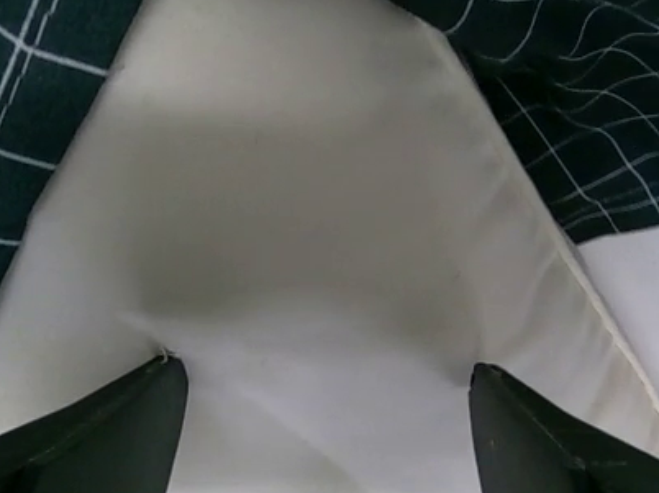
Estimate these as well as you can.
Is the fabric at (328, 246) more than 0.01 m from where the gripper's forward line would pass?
yes
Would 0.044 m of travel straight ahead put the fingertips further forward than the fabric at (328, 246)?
yes
